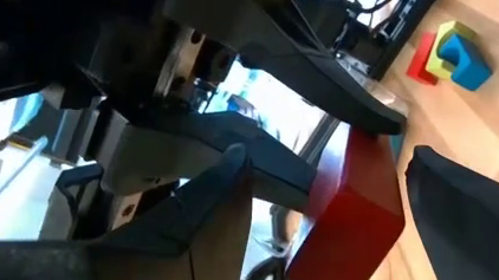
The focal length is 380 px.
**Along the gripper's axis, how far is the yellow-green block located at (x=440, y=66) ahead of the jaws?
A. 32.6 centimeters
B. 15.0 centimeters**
A

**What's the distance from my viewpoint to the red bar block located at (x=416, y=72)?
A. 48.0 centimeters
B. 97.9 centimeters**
A

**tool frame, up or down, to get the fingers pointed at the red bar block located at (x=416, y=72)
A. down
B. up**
A

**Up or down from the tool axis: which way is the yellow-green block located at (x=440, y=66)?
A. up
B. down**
B

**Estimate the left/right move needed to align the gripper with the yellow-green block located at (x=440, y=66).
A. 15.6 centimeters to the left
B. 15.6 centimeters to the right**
B

